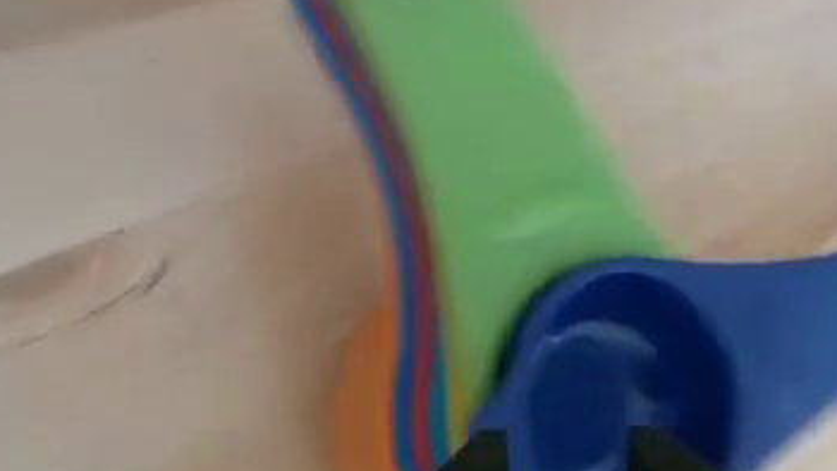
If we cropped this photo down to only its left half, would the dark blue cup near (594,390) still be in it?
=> no
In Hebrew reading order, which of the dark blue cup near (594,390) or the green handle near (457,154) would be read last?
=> the green handle
